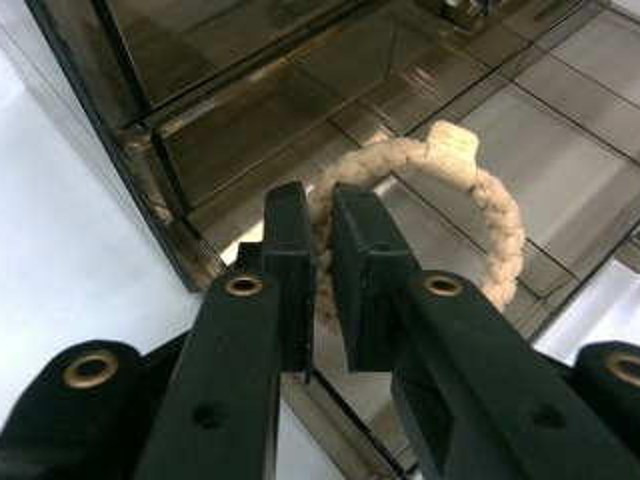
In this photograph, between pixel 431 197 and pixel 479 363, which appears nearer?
pixel 479 363

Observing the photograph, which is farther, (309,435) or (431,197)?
(431,197)

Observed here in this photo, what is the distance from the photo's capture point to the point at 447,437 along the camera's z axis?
6.8 cm

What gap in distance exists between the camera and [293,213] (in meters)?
0.095

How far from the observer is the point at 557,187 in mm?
163

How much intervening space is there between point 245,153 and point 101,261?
2.88 inches

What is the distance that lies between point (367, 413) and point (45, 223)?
12.8 centimetres

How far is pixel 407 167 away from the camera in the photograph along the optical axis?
10.7cm

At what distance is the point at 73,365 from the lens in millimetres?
58

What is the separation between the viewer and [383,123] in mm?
172

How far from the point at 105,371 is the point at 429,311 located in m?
0.049

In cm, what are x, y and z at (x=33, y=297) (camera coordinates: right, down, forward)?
(-9.5, 1.9, 13.6)

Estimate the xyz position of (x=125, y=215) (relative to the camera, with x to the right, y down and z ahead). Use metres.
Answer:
(-0.071, -0.009, 0.152)

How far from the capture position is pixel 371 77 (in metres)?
0.127

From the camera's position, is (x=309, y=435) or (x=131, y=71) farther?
(x=309, y=435)

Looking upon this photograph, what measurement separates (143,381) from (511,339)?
5.3 cm

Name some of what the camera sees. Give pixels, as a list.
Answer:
- rope ring (465, 213)

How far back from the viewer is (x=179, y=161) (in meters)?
0.091
